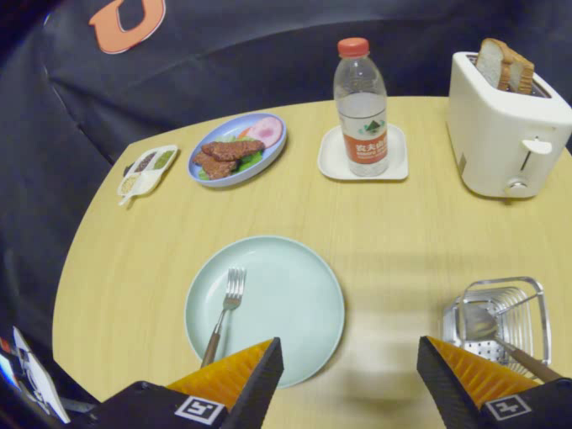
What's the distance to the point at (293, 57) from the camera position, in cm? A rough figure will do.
56 centimeters.
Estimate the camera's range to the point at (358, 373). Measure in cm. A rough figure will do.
23 centimeters.
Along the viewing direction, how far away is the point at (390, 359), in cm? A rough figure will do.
23 centimeters.
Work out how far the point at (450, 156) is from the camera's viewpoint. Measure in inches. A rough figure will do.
14 inches.
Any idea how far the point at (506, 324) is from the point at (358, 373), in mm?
175 millimeters.
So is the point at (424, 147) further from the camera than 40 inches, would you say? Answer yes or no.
No.
